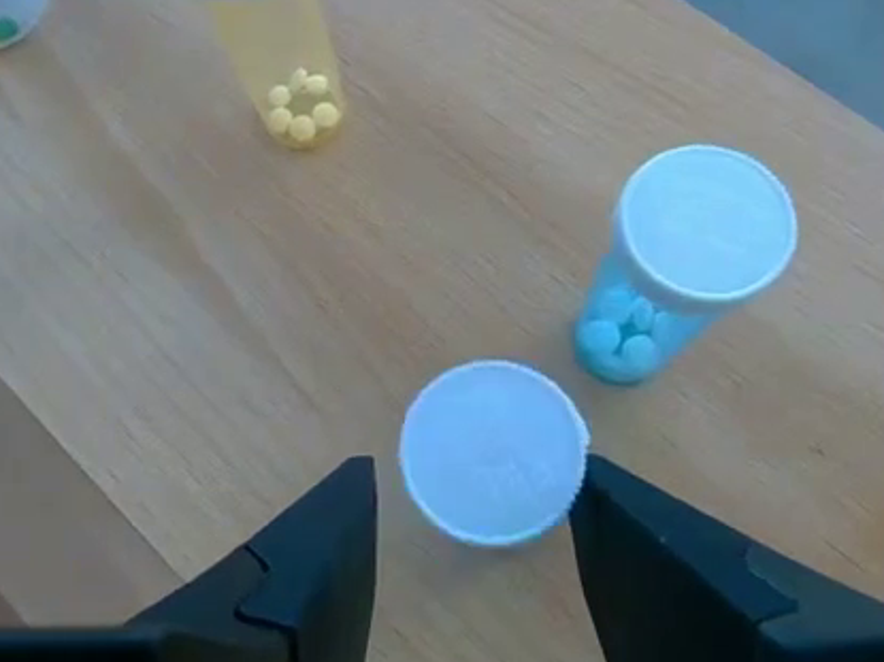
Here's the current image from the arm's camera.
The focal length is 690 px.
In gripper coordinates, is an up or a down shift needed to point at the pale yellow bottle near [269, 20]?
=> up
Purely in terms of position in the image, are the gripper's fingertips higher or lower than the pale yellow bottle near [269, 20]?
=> lower
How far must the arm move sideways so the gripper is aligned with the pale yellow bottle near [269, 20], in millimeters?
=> 41 to the left
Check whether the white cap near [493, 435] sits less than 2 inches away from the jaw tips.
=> yes
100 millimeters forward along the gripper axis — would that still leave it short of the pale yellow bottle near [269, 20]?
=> no
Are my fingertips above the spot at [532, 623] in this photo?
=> yes
